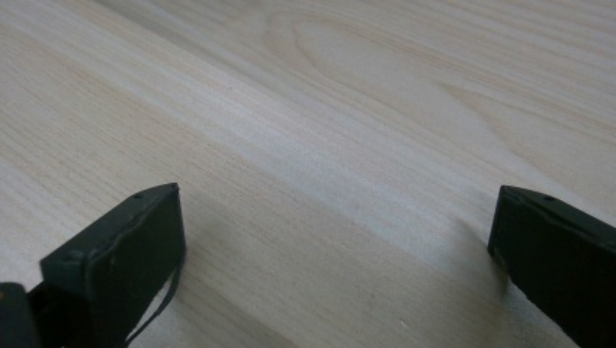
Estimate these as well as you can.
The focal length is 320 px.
From where this photo was taken, how far away is the spot at (176, 324)?
a. 0.088 m
b. 0.050 m
a.
Measure how much further back the spot at (257, 23) is relative to the spot at (515, 305).
a. 0.031 m
b. 0.055 m
b.
From the camera, how far is the spot at (369, 135)?
a. 0.057 m
b. 0.241 m
c. 0.117 m
d. 0.498 m
c.
Assess if the spot at (408, 84) is at a larger distance from the camera than the spot at (458, 258).
a. Yes
b. No
a.
depth of the spot at (552, 150)
a. 0.114 m
b. 0.013 m
c. 0.055 m
d. 0.027 m
a.
Next, the distance between the spot at (369, 135) and the spot at (458, 258).
a. 0.051 m
b. 0.095 m
a.
Using depth, how far is the spot at (408, 84) from the spot at (176, 324)?
a. 0.067 m
b. 0.118 m
b.
